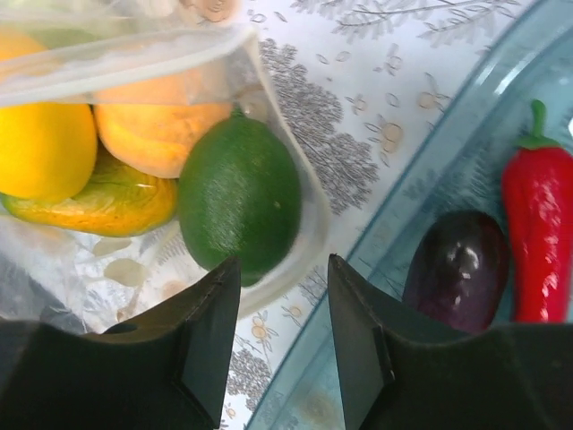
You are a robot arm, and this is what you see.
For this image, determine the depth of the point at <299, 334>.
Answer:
about 10.6 inches
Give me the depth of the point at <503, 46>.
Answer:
about 6.7 inches
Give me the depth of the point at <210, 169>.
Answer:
about 6.6 inches
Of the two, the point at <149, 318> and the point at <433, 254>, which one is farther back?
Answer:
the point at <433, 254>
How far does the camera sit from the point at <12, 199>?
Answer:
about 8.2 inches
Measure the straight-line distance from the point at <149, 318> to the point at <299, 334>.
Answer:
about 8.0 inches
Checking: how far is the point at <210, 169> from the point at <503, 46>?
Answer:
about 6.1 inches
